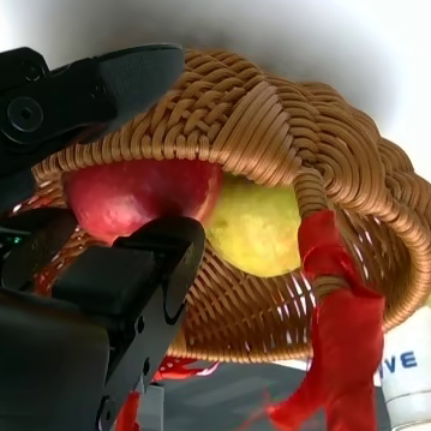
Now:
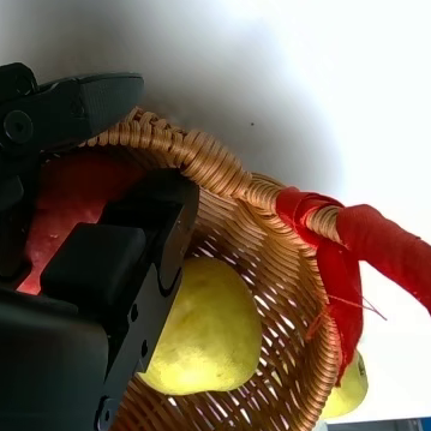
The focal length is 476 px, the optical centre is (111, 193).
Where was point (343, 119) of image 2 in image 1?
out of view
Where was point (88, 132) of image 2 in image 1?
on the gripper
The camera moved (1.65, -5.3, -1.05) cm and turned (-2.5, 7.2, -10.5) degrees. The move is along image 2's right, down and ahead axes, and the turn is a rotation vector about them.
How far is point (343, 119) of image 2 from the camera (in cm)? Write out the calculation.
Same point in image 1: out of view, so can't triangulate
Depth ≈ 19.8 cm
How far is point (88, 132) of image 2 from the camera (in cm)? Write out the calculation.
Same point in image 1: it moves with the camera, so can't triangulate
Depth ≈ 9.8 cm
